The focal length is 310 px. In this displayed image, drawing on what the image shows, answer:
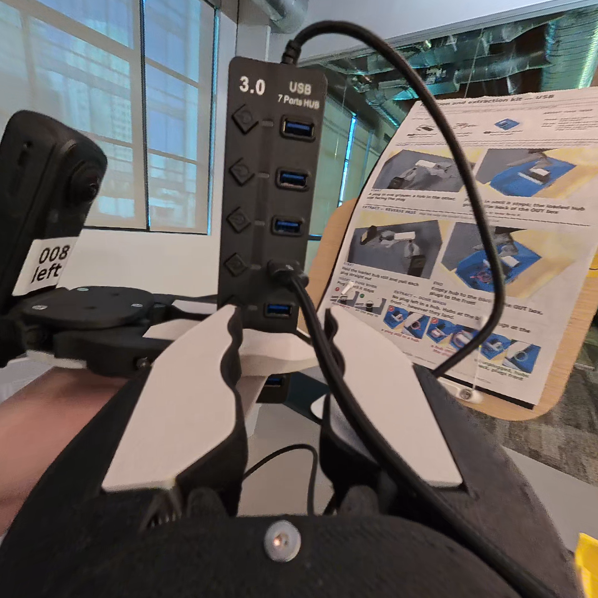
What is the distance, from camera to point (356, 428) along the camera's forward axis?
2.78 inches

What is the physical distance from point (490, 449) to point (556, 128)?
519 mm

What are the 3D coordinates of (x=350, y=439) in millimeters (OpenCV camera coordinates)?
(12, 33, 70)

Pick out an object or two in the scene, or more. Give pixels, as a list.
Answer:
- plugged cable (321, 355)

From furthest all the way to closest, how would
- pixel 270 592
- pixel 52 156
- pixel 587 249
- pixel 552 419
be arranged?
1. pixel 552 419
2. pixel 587 249
3. pixel 52 156
4. pixel 270 592

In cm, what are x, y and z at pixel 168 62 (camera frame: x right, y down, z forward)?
(-115.0, -202.2, 284.2)

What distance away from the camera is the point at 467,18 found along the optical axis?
229.7 cm

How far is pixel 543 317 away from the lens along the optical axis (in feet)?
1.135

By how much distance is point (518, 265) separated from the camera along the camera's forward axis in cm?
37.0

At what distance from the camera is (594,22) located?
2824mm

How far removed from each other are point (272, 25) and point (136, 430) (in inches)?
156.90

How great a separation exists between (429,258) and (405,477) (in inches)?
15.68

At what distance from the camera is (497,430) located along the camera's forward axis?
180.5cm

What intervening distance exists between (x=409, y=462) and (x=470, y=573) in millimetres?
21

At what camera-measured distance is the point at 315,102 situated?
0.501 ft

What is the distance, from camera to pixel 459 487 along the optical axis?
0.197ft

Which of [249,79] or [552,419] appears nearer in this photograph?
[249,79]

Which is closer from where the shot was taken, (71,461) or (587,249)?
(71,461)
